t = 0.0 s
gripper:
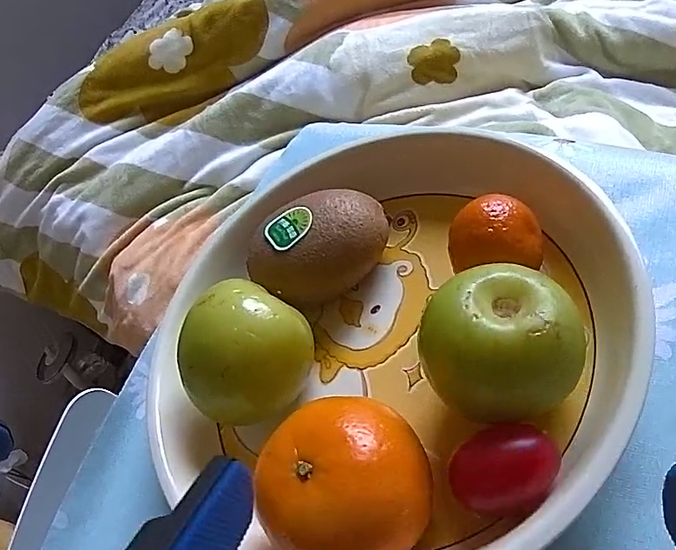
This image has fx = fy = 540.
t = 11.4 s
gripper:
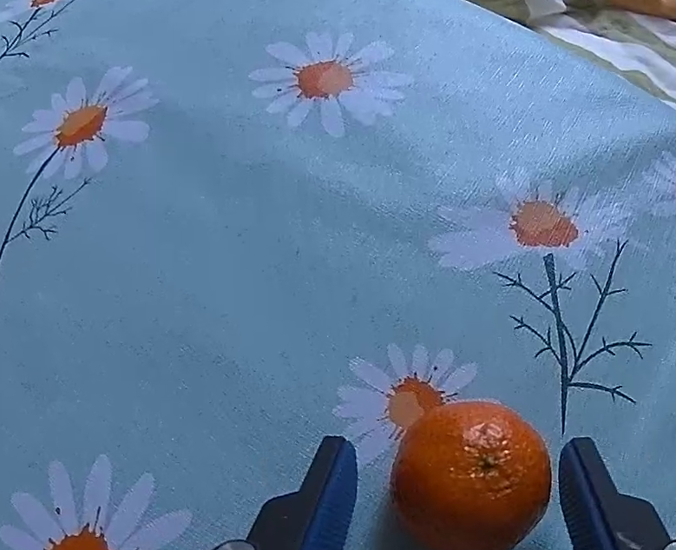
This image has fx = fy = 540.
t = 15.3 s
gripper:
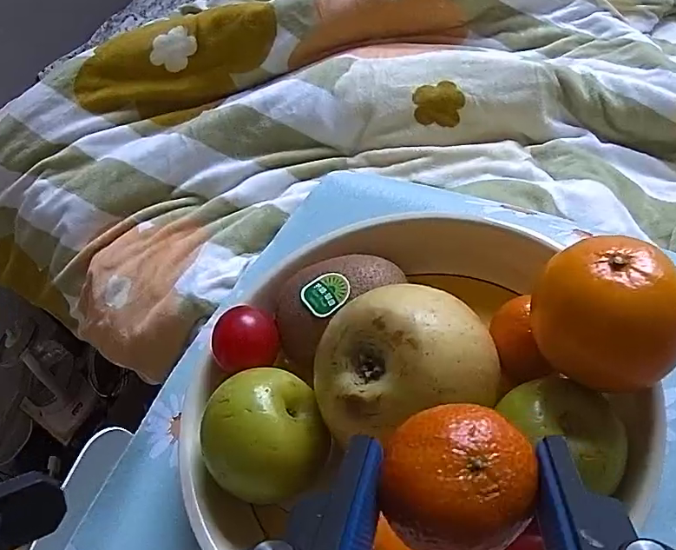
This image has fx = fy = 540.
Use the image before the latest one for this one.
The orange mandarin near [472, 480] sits 9.7 cm from the camera.
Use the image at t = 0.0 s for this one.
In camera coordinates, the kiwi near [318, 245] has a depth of 21.5 cm.
